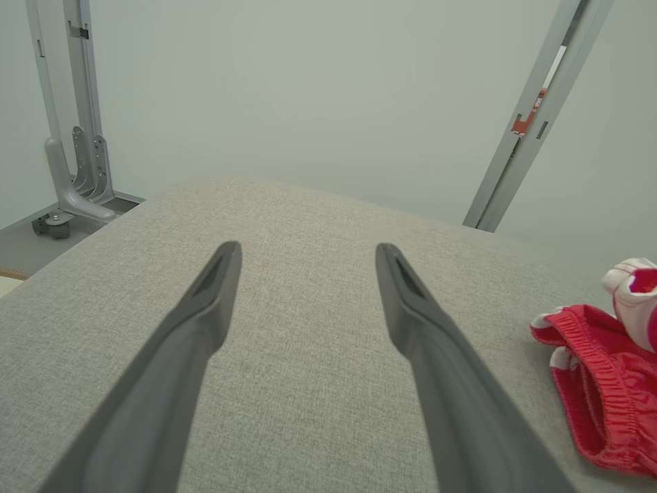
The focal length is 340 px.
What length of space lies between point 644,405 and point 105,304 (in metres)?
0.371

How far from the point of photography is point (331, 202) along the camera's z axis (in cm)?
47.5

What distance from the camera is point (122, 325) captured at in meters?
0.238

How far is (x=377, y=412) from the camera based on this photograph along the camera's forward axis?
22.6 centimetres

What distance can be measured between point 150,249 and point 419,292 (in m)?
0.301

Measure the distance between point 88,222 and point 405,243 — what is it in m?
0.859

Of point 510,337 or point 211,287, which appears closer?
point 211,287

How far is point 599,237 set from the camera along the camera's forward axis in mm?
779

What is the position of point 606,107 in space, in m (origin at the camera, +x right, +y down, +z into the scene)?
(0.528, -0.265, 0.656)

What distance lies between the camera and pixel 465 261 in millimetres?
400

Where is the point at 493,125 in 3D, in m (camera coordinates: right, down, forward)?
(0.337, -0.248, 0.703)

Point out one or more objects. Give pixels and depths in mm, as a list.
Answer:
- waistband (605, 404): 213 mm

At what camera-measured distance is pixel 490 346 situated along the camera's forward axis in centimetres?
29.1

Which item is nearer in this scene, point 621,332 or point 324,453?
point 324,453

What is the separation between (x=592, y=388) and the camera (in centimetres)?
23.8

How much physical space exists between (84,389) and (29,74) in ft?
2.664

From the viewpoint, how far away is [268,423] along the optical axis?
0.207 meters
